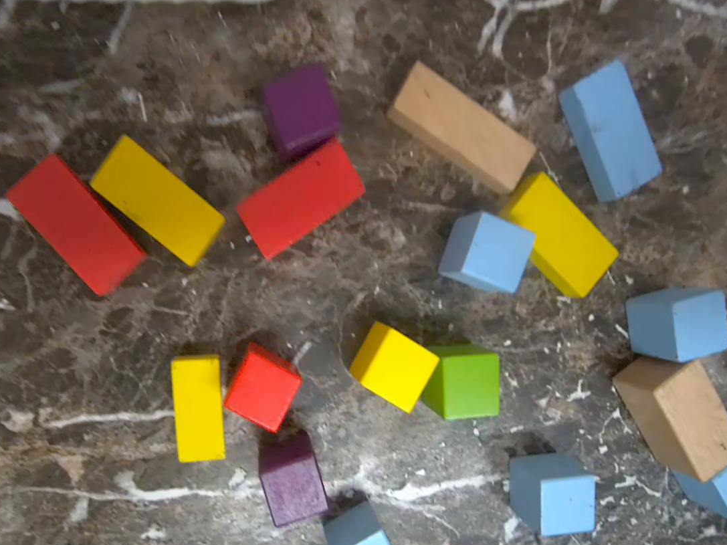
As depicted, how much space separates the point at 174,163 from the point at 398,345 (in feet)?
0.47

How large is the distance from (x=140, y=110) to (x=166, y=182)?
0.04m

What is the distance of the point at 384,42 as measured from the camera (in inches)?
9.85

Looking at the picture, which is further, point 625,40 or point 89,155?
point 625,40

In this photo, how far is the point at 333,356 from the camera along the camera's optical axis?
0.24 m

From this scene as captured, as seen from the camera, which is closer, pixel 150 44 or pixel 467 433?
pixel 150 44

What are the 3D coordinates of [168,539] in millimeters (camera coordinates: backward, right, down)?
(-222, -108, 138)

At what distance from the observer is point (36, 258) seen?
208mm

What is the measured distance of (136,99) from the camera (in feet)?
0.72

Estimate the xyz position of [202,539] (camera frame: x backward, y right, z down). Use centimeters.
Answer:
(-22.7, -8.9, 13.9)

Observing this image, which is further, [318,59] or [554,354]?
[554,354]

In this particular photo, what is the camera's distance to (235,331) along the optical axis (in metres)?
0.23

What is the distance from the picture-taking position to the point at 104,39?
0.22 meters

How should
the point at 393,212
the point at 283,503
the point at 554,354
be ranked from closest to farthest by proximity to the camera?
the point at 283,503 < the point at 393,212 < the point at 554,354

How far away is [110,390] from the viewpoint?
8.48 inches

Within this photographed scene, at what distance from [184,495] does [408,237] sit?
0.18m

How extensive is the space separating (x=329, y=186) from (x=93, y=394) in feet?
0.52

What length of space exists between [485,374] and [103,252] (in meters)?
0.20

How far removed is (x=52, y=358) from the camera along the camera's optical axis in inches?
8.22

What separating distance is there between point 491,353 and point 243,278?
0.13 metres

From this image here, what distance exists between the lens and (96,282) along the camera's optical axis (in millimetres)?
201

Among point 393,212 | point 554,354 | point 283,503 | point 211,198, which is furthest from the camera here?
point 554,354

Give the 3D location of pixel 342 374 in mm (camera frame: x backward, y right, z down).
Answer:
(-245, -13, 54)
